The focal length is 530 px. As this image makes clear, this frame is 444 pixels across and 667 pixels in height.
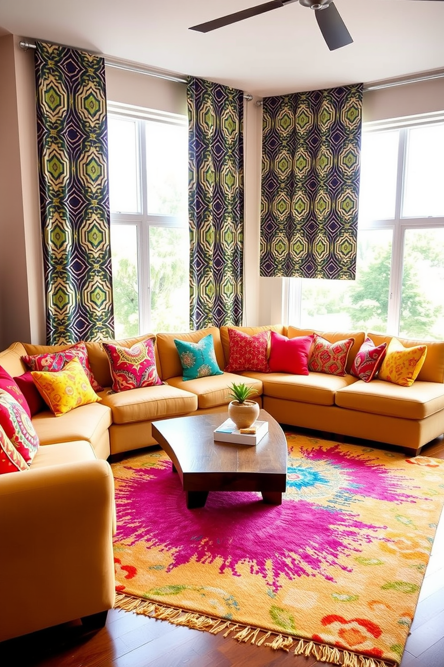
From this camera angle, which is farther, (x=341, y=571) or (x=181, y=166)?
(x=181, y=166)

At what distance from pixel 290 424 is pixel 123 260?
2.06 meters

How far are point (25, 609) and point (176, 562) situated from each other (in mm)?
836

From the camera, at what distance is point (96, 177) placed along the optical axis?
4238mm

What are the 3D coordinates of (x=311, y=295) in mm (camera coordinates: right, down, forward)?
(937, -397, 5559)

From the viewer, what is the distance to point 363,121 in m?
4.92

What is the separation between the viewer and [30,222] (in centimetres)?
400

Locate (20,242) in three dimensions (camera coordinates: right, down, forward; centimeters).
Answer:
(-153, -69, 402)

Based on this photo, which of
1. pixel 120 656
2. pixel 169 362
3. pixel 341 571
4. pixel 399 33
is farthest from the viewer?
pixel 169 362

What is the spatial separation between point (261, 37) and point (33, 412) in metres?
3.00

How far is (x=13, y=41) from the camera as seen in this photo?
12.3 feet

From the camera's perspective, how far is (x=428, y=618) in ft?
7.22

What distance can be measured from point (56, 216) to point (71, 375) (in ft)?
4.25

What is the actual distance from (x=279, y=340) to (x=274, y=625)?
2914 millimetres

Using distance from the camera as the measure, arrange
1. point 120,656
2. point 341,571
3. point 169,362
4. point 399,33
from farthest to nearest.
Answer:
point 169,362
point 399,33
point 341,571
point 120,656

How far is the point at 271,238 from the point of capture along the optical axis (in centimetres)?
552

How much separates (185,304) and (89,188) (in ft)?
4.88

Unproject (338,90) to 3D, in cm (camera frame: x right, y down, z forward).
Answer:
(108, -225, 491)

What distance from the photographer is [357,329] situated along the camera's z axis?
17.2ft

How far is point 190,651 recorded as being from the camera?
2023mm

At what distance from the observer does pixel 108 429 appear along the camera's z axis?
375cm

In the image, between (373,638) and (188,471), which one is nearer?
(373,638)

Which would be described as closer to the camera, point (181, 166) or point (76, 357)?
point (76, 357)
